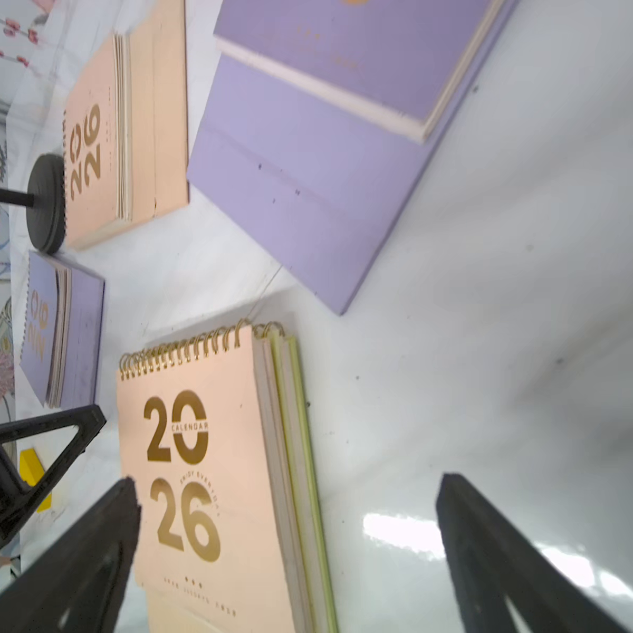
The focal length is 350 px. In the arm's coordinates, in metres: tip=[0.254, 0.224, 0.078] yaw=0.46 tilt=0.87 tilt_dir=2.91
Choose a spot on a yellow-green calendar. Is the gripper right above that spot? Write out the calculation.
Yellow-green calendar: at (306, 438)
Going straight down, the gripper lands at: (399, 442)
Error right in the image ≈ -0.045 m
Error up in the image ≈ -0.007 m
Image right, in the arm's axes = (cos(yaw), sin(yaw)) = (cos(0.46), sin(0.46)) = (0.896, 0.444)
Image up, in the arm's axes = (-sin(yaw), cos(yaw)) = (-0.444, 0.896)
Move = error right × image right + error up × image up = -0.045 × (0.896, 0.444) + (-0.007) × (-0.444, 0.896) = (-0.037, -0.026) m
New position = tip + move = (0.254, 0.224) + (-0.037, -0.026) = (0.217, 0.198) m
Length of the move = √((-0.037)² + (-0.026)²) = 0.045 m
Lined up (within 0.02 m)? 0.045 ≥ 0.02, so no
